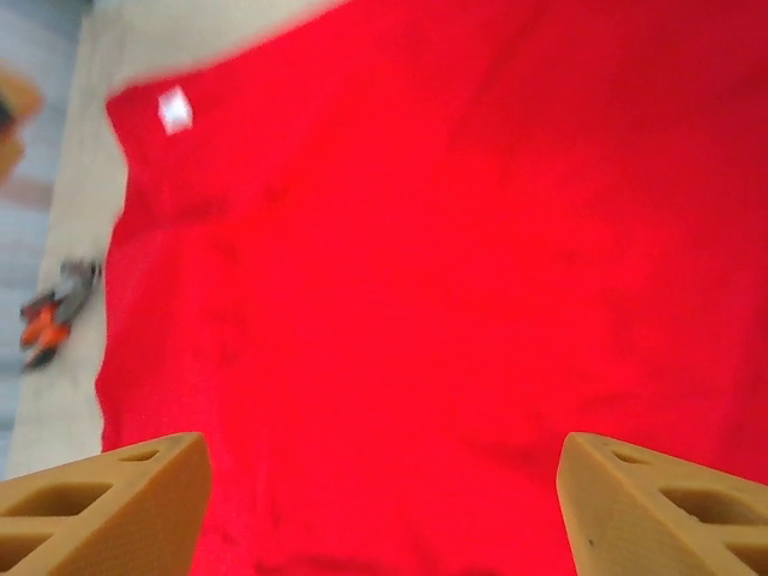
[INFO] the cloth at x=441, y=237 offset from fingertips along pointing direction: 0.184 m
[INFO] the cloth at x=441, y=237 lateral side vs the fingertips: right
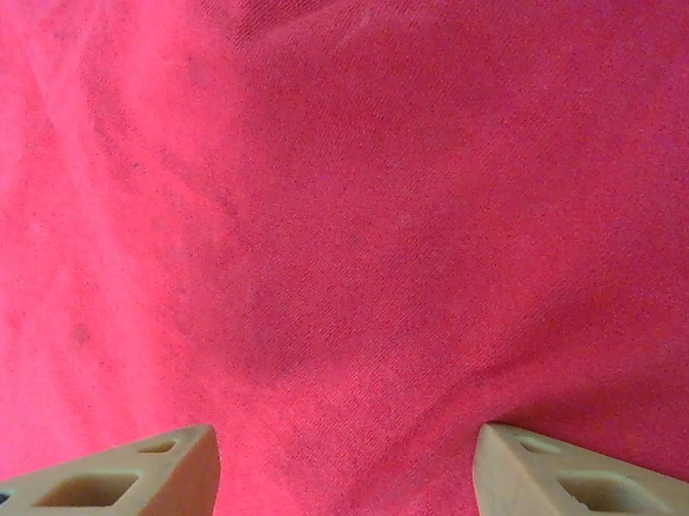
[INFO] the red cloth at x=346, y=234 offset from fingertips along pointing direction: 0.022 m
